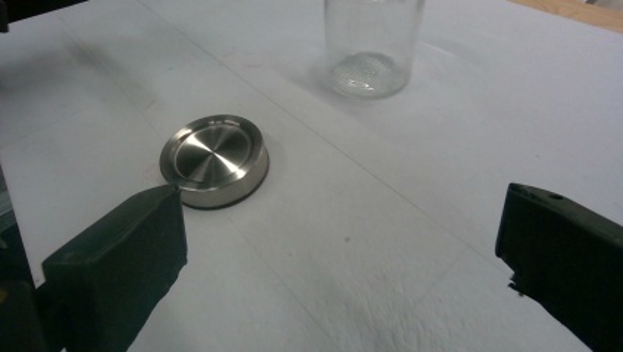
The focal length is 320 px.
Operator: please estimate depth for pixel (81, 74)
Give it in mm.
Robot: 322 millimeters
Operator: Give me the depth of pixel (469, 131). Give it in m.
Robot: 0.240 meters
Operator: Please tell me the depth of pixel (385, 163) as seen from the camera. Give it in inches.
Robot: 8.9 inches
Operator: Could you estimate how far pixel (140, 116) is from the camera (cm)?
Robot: 27.6 centimeters
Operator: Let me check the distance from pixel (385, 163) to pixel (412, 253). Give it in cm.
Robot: 6.8 centimeters
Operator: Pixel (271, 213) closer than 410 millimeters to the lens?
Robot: Yes
